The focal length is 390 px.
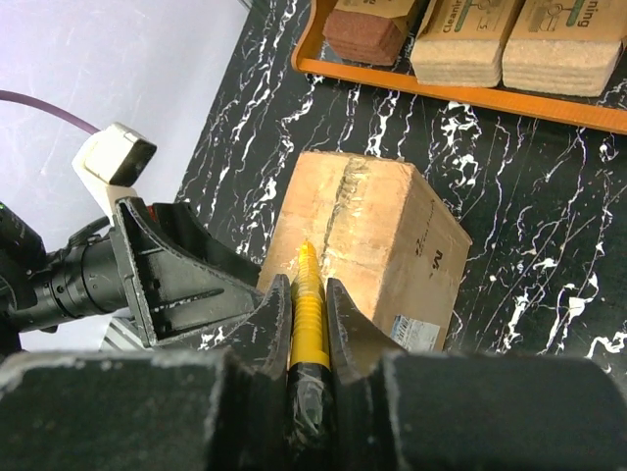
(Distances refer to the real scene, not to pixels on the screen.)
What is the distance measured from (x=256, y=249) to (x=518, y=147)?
15.43 inches

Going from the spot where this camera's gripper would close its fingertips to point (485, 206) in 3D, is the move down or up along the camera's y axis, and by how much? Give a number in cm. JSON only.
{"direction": "up", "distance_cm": 5.7}

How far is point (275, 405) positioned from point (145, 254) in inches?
8.60

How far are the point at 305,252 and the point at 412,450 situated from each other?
14.1 centimetres

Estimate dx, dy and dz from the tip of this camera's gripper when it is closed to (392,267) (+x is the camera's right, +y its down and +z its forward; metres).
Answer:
(0.053, -0.001, 0.112)

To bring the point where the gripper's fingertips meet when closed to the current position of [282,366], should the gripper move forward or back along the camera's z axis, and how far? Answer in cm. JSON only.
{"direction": "back", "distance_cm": 7.4}

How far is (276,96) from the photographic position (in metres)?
0.675

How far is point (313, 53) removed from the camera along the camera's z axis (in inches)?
24.98

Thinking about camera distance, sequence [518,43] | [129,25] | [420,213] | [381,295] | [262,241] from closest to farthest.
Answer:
[381,295]
[420,213]
[518,43]
[262,241]
[129,25]

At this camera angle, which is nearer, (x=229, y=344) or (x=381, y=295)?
(x=229, y=344)

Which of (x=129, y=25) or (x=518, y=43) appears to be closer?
(x=518, y=43)

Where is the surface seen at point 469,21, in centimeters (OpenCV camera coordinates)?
(17.0, -24.4, 42.5)

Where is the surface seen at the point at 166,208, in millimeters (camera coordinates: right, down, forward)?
(-133, -27, 336)

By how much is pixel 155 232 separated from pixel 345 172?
0.140m

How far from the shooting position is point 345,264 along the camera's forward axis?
0.271 m

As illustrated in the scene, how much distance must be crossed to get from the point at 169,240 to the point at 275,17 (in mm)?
639

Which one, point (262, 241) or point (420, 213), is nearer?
point (420, 213)

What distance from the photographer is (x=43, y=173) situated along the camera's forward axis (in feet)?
2.021

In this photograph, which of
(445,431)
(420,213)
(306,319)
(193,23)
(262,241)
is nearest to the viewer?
(445,431)

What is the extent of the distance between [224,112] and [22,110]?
32.0 centimetres

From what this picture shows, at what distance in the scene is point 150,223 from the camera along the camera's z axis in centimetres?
25.2

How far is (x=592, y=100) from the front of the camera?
15.96 inches

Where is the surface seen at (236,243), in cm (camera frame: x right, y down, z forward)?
(-13.4, 0.7, 63.9)

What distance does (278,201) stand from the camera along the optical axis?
2.008ft

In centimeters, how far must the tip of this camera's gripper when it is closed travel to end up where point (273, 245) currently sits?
16.4

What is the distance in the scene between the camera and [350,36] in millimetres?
516

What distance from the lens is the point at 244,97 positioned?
2.368 feet
